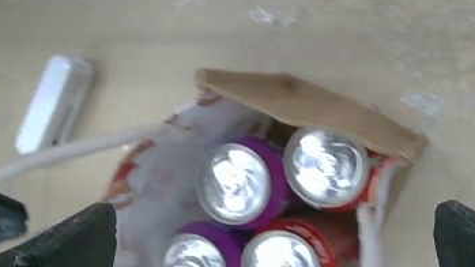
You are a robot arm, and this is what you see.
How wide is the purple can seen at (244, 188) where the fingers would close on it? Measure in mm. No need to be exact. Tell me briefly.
Around 62 millimetres, I'd say.
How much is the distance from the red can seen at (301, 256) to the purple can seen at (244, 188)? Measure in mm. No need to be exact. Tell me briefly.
About 58 millimetres.
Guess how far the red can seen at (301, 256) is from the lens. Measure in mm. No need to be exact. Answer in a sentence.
I'd estimate 347 millimetres.
